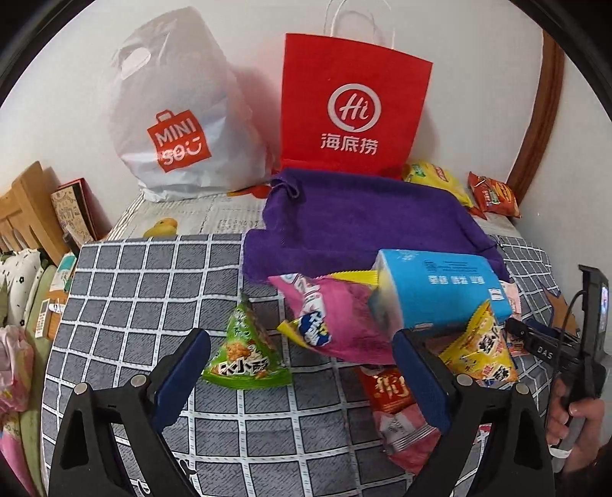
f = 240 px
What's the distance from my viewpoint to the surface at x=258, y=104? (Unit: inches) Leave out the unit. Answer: 14.5
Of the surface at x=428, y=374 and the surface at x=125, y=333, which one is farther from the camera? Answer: surface at x=125, y=333
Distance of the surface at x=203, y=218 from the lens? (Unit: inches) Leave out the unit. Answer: 12.7
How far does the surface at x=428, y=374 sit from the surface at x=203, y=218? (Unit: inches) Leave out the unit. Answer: 13.2
